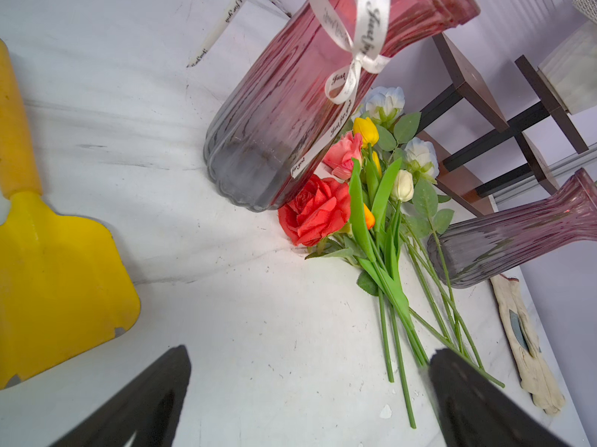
Q: Robot, how far are your fingertips from the yellow tulip @ (365, 126)? (in centimeters) Return JSON.
A: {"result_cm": 33.9}
Q: Robot, how far are your fingertips from the ribbon @ (365, 47)? (in centimeters) Return JSON.
A: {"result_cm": 14.5}
Q: Robot, how far are your fingertips from the slim ribbed vase @ (489, 244)? (in centimeters) Return JSON.
A: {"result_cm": 38.2}
Q: Robot, how far are your fingertips from the green stem @ (382, 309)? (in centimeters) Return JSON.
A: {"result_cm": 23.1}
